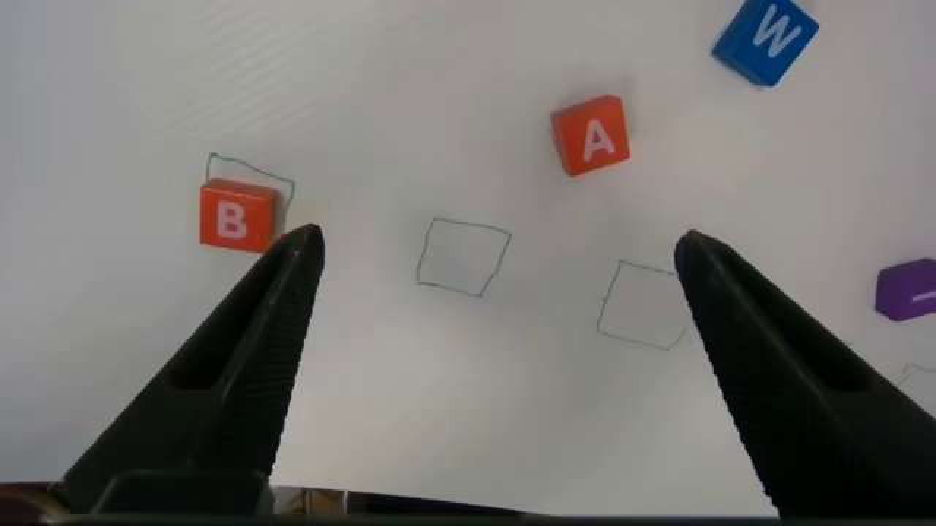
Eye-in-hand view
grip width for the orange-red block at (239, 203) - 3 cm
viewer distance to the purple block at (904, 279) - 27 cm
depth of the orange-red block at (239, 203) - 21 cm
